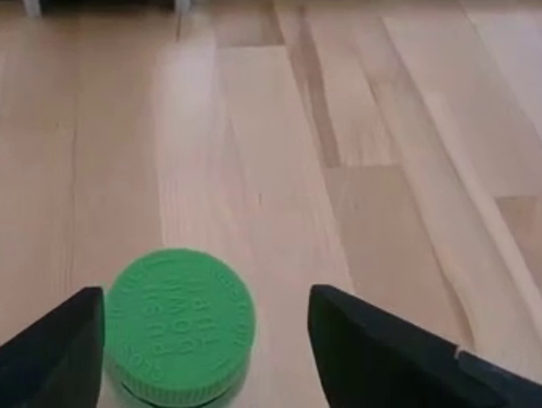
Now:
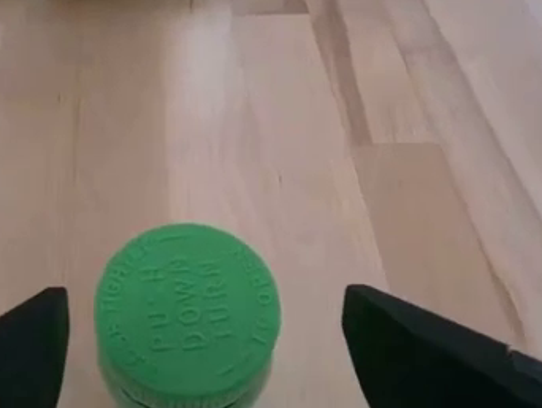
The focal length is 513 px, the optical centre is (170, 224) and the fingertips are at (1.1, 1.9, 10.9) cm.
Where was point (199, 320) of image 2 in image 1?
[190, 329]
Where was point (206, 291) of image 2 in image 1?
[195, 304]
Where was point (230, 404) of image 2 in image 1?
[217, 396]
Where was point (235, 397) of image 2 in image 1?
[221, 391]
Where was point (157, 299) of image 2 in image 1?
[155, 313]
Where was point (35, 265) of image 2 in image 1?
[40, 280]
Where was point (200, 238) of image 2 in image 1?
[187, 261]
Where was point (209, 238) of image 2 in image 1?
[195, 261]
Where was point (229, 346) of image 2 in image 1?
[214, 349]
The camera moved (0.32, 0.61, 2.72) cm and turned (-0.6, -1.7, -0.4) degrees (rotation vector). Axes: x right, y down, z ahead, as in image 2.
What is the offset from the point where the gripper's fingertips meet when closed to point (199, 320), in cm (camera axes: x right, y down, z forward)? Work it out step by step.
Same point in image 1: (190, 329)
Lens distortion: small
Corrected for the turn = (190, 329) rotated by (0.6, 1.7, 0.4) degrees = (204, 324)
Shift in x = 204 - 199 = 5 px, too small to triangulate
Depth by eye ≈ 12.3 cm
Right of the camera = (x - centre x) * depth / focal length = (199 - 170) * 12.3 / 513 = 0.7 cm
Down from the camera = (y - centre y) * depth / focal length = (320 - 224) * 12.3 / 513 = 2.3 cm
Offset = (right, down, depth) - fingertips = (0.7, 2.3, 12.3) - (1.1, 1.9, 10.9) = (-0.4, 0.4, 1.4) cm
Between the fingers? maybe
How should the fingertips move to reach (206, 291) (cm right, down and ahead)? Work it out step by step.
Same point in image 1: (195, 304)
Lens distortion: small
Corrected for the turn = (195, 304) rotated by (0.6, 1.7, 0.4) degrees = (210, 299)
Shift in y = 299 - 291 = 8 px, too small to triangulate
Depth by eye ≈ 12.7 cm
Right of the camera = (x - centre x) * depth / focal length = (206 - 170) * 12.7 / 513 = 0.9 cm
Down from the camera = (y - centre y) * depth / focal length = (291 - 224) * 12.7 / 513 = 1.7 cm
Offset = (right, down, depth) - fingertips = (0.9, 1.7, 12.7) - (1.1, 1.9, 10.9) = (-0.2, -0.2, 1.8) cm
Between the fingers? no
